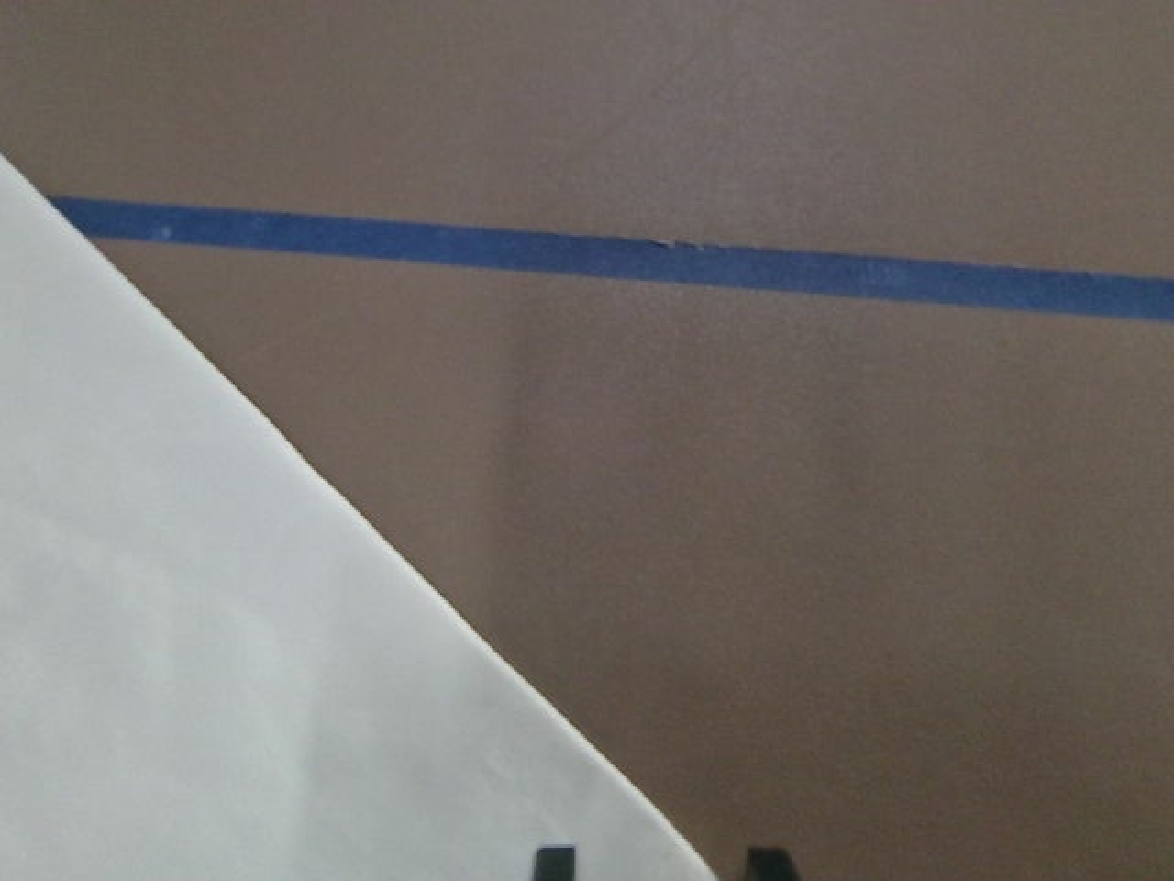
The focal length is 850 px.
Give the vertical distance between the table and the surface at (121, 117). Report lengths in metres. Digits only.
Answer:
0.000
